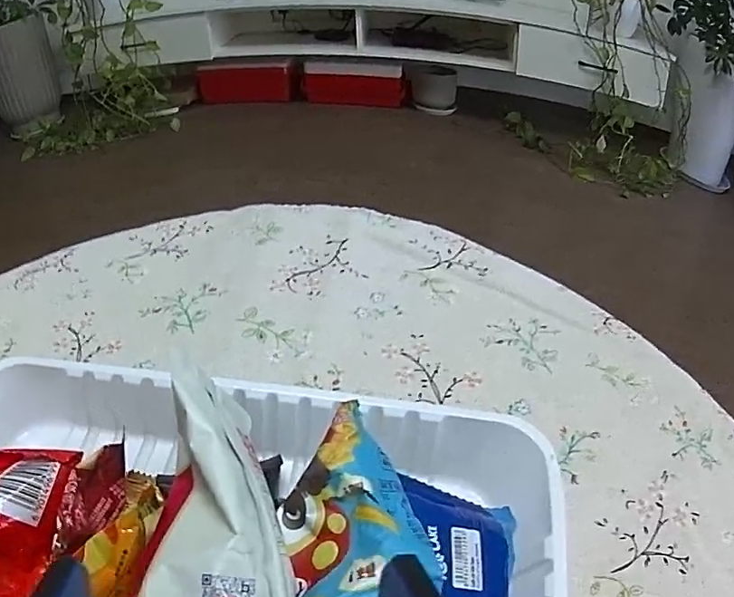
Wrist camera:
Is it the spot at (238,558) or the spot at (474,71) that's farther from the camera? The spot at (474,71), by depth.
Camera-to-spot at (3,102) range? Maybe 5.7 feet.
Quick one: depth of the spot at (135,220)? It's roughly 4.3 feet from the lens.
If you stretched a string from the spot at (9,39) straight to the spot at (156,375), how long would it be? I'd say 6.7 feet.
